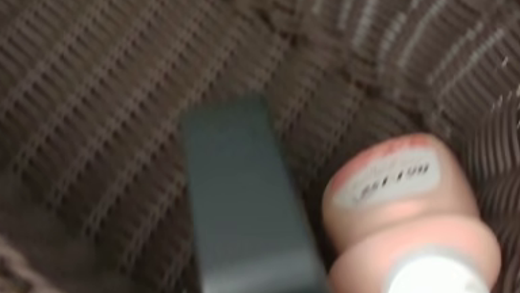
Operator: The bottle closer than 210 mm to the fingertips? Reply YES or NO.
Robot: YES
